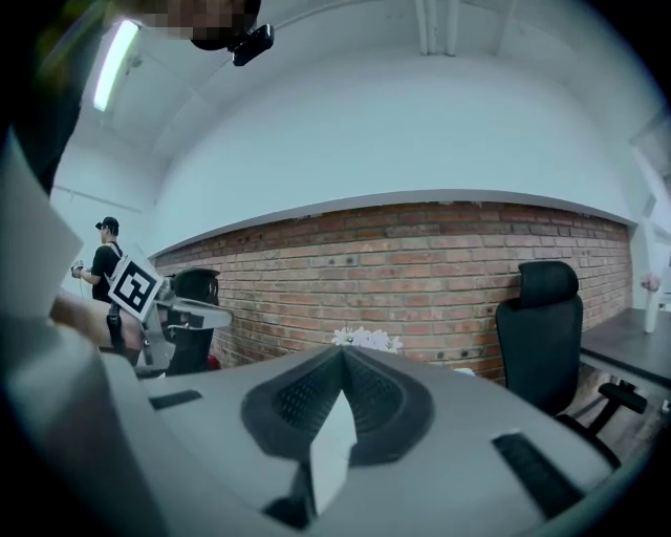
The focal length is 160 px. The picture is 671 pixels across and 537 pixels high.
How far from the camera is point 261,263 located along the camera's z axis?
85.8 centimetres

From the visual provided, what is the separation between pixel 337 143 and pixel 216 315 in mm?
801

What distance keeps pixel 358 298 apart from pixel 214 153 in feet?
5.37

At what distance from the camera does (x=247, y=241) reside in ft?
2.98

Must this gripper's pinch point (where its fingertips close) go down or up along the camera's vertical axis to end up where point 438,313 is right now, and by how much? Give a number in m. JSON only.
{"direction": "down", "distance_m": 0.136}

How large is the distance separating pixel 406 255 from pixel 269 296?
722 mm

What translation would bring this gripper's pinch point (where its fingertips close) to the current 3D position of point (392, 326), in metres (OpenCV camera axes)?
(0.226, 0.199, 0.526)

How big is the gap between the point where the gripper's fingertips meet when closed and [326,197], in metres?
0.61

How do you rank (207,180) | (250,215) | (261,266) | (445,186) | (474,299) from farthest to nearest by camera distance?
(207,180) > (261,266) > (250,215) > (474,299) > (445,186)

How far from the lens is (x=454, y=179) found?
1.567ft

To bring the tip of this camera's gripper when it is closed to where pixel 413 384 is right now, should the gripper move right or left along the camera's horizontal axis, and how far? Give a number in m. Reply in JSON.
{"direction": "right", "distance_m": 0.039}

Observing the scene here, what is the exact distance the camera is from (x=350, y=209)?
28.82 inches

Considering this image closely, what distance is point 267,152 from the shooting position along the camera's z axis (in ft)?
2.48

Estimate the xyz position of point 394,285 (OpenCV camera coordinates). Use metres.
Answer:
(0.227, 0.078, 0.647)

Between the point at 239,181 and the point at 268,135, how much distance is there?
35.0 cm

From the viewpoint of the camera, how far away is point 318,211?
2.303 feet

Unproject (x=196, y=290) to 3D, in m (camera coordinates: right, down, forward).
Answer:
(-0.642, 0.100, 0.557)

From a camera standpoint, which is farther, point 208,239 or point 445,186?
point 208,239

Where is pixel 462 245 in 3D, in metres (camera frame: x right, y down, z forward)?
(0.520, -0.092, 0.577)

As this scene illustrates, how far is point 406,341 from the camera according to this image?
0.61m

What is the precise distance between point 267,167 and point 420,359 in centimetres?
120.8

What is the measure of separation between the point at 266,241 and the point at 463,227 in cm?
100.7

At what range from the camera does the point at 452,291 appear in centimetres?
57.8

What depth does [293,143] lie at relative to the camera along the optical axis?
70.7cm

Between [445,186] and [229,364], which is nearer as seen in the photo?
[445,186]

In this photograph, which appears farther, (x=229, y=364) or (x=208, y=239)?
(x=208, y=239)

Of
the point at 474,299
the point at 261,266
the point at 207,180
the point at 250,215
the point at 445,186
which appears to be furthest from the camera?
the point at 207,180
